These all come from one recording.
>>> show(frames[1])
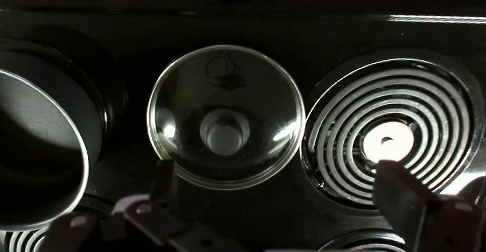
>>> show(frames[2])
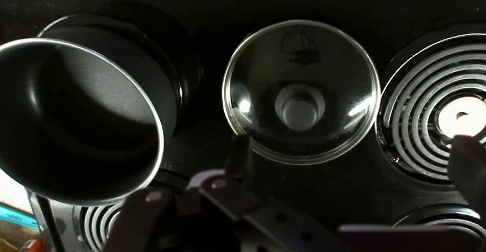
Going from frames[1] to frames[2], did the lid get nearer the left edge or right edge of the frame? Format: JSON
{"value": "right edge"}
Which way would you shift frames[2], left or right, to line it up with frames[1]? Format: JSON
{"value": "left"}
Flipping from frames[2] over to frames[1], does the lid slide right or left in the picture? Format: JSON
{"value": "left"}
